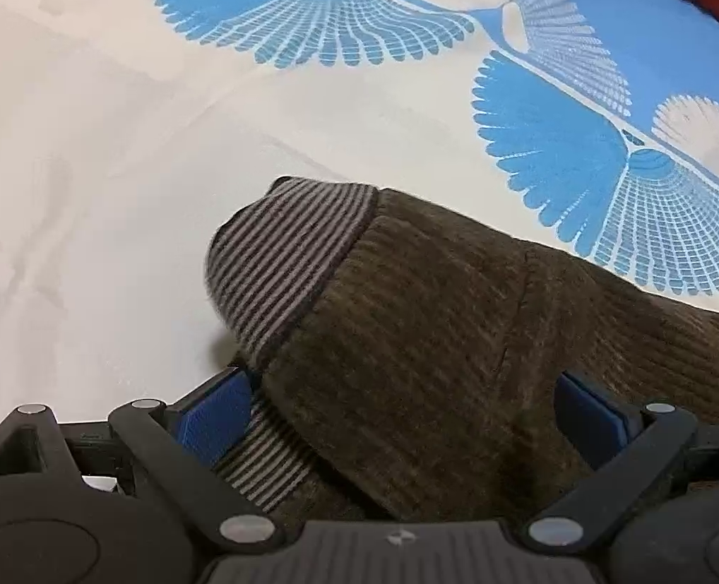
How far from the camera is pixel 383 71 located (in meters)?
0.342

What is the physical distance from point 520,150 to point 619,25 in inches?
11.54

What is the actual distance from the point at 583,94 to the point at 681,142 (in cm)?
10.2

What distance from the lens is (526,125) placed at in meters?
0.345

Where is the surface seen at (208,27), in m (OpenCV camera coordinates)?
(-0.114, -0.188, 0.336)

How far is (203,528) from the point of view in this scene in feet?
0.208

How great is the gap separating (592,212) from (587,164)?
1.74 inches

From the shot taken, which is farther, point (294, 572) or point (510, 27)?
point (510, 27)

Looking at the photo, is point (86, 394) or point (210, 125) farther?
point (210, 125)

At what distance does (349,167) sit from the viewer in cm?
29.5

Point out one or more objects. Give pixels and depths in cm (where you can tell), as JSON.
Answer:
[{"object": "blue-and-cream bedspread", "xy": [66, 116], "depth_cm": 27.7}, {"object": "pants", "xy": [440, 342]}, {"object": "striped grey waistband", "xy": [285, 258]}]

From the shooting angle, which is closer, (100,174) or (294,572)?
(294,572)

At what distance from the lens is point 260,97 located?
1.014ft

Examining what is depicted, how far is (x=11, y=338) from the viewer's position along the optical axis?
213mm

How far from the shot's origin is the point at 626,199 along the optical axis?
330 mm

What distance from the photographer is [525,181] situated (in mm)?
318

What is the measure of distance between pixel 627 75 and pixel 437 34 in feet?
0.635

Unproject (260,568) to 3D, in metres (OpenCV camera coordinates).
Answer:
(-0.012, 0.033, 0.056)
